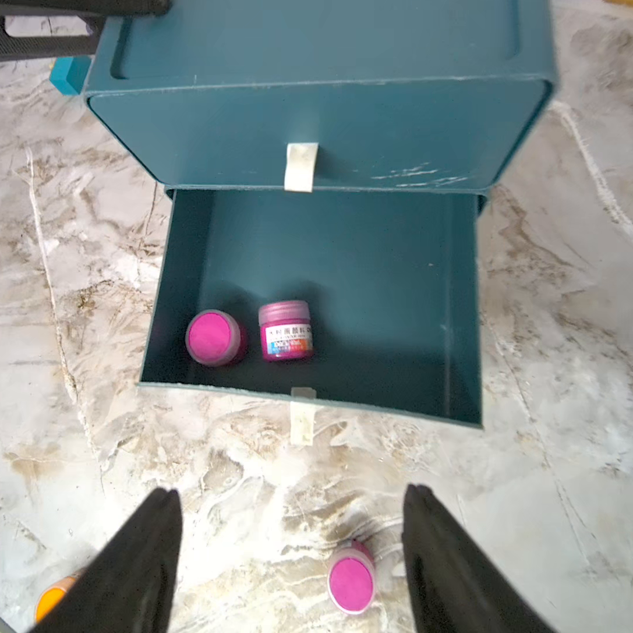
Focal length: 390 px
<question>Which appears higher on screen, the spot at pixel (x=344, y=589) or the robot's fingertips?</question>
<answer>the robot's fingertips</answer>
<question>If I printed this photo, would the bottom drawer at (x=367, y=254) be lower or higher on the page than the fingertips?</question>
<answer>higher</answer>
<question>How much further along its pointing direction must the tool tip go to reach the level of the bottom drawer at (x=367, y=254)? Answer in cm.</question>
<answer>around 19.7 cm</answer>
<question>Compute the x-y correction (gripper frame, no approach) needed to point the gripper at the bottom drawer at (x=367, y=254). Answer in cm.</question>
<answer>right 5.2 cm / down 2.0 cm</answer>
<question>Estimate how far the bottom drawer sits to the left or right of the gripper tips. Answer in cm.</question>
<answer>right 5.2 cm</answer>
